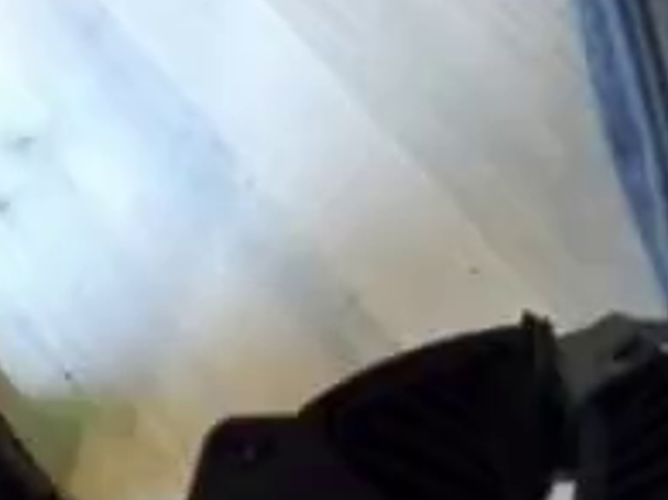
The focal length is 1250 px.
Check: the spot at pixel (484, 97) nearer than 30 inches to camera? Yes
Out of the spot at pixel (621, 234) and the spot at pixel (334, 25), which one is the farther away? The spot at pixel (334, 25)
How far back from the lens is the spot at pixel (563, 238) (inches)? 13.4 inches
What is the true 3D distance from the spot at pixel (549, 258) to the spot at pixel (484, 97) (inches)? 2.0 inches
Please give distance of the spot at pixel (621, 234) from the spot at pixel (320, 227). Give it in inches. 4.0 inches
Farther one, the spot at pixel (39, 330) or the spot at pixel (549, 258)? The spot at pixel (39, 330)
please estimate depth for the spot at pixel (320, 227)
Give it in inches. 15.4 inches
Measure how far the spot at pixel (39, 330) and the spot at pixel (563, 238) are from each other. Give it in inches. 8.5 inches
